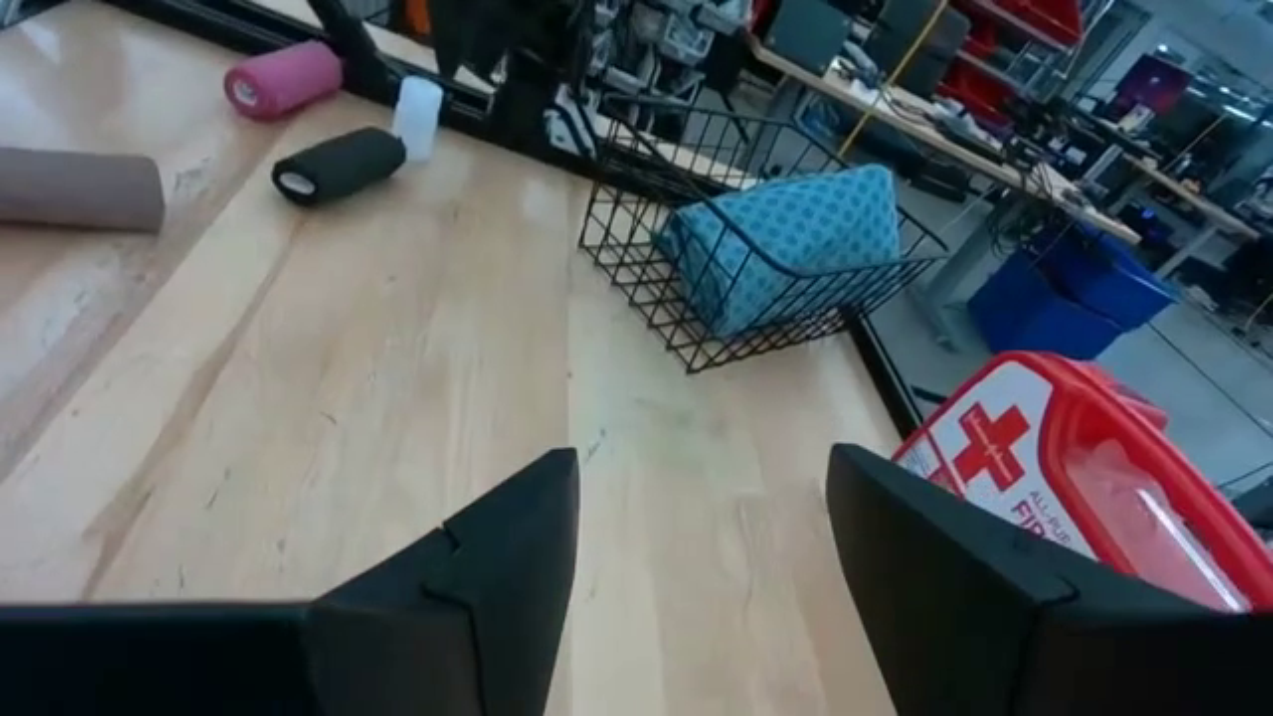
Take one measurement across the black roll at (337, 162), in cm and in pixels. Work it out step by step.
Real size ~ 4.5 cm
Endpoints: (328, 139), (351, 194)
Size in the image = sqrt((351 - 328)**2 + (194 - 139)**2) = 60 px
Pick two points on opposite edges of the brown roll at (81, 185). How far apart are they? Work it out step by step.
Real size ~ 3.9 cm
Endpoints: (79, 225), (84, 154)
Size in the image = sqrt((84 - 79)**2 + (225 - 154)**2) = 71 px
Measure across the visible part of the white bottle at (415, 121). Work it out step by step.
Real size ~ 6.6 cm
Endpoints: (408, 160), (424, 80)
Size in the image = sqrt((424 - 408)**2 + (160 - 80)**2) = 82 px
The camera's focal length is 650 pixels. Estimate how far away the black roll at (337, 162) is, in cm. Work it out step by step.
Depth = focal length * real size / size in the image = 650 * 4.5 / 60 = 48.8 cm
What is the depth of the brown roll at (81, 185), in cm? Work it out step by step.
Depth = focal length * real size / size in the image = 650 * 3.9 / 71 = 35.7 cm
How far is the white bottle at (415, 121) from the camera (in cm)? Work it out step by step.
Depth = focal length * real size / size in the image = 650 * 6.6 / 82 = 52.3 cm
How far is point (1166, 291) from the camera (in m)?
2.829
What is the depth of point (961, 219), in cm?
393.0
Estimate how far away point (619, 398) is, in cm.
43.8
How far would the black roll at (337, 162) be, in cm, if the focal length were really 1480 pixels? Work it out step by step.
Depth = focal length * real size / size in the image = 1480 * 4.5 / 60 = 111.0 cm
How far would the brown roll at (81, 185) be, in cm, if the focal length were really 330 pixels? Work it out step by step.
Depth = focal length * real size / size in the image = 330 * 3.9 / 71 = 18.1 cm
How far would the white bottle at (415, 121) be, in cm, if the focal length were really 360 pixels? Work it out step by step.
Depth = focal length * real size / size in the image = 360 * 6.6 / 82 = 29.0 cm
